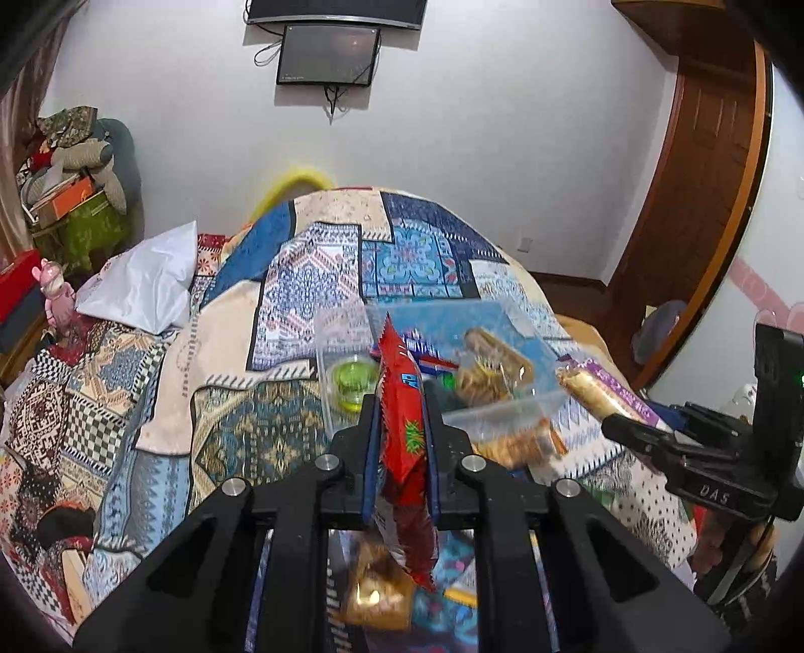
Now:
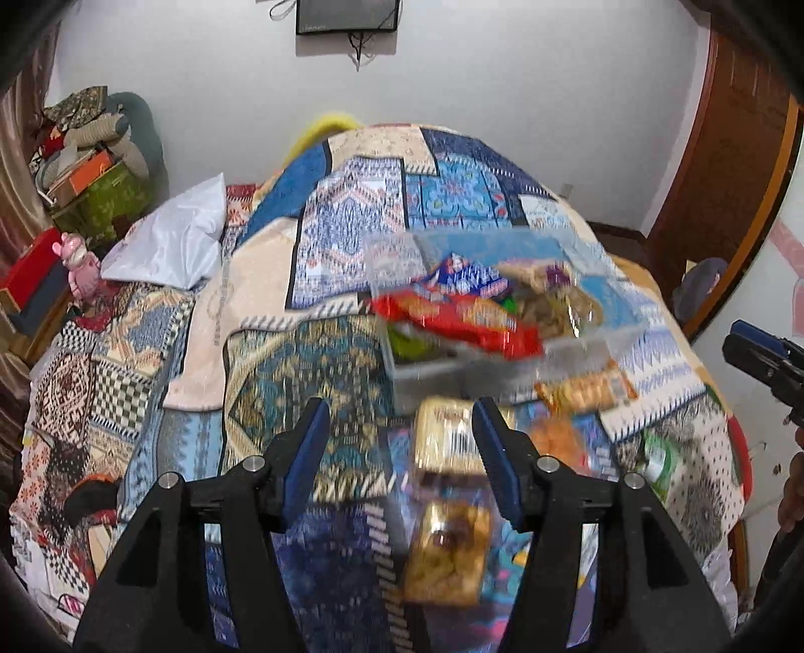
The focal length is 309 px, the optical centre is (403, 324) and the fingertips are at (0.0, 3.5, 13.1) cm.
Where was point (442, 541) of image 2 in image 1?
[375, 576]
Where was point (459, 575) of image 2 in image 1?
[390, 605]
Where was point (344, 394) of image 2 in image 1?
[295, 449]
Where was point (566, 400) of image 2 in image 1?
[493, 458]
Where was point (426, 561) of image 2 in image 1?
[361, 591]
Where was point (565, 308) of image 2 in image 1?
[499, 374]
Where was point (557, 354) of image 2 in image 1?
[489, 416]
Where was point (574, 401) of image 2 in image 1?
[501, 459]
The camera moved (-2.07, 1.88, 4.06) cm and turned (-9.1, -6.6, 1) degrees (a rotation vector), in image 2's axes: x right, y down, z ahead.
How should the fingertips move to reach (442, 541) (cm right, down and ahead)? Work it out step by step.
Match in image 1: (375, 576)
Lens distortion: too large to triangulate
Depth ≈ 15.5 cm
Right of the camera ≈ 2.4 cm
Down from the camera ≈ 13.4 cm
Offset = (right, down, depth) − fingertips = (2.4, 13.4, 15.5) − (0.0, 3.5, 13.1) = (2.4, 9.9, 2.4) cm
Is that point where the fingertips would close? no
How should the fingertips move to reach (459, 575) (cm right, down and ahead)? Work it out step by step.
Match in image 1: (390, 605)
Lens distortion: too large to triangulate
Depth ≈ 13.8 cm
Right of the camera ≈ 3.4 cm
Down from the camera ≈ 15.2 cm
Offset = (right, down, depth) − fingertips = (3.4, 15.2, 13.8) − (0.0, 3.5, 13.1) = (3.4, 11.7, 0.7) cm
Is that point where the fingertips would close? no
